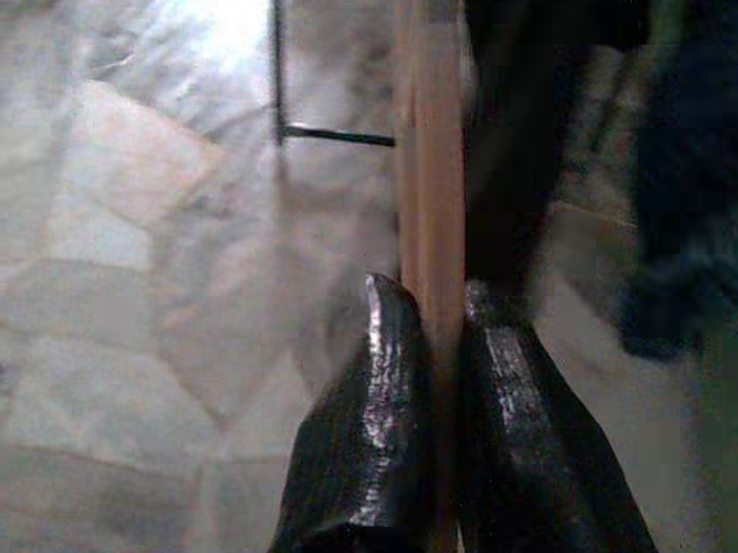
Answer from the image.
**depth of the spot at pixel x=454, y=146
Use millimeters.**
That's 80 millimeters.

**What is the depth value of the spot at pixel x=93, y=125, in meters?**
The spot at pixel x=93, y=125 sits about 0.967 meters away.

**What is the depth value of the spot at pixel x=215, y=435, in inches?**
I'd estimate 29.2 inches.

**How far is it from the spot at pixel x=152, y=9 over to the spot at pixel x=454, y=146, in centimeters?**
About 126.4 centimeters apart.

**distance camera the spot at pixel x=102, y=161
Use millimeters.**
Depth: 932 millimeters.

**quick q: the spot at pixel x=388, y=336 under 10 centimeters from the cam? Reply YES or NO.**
YES

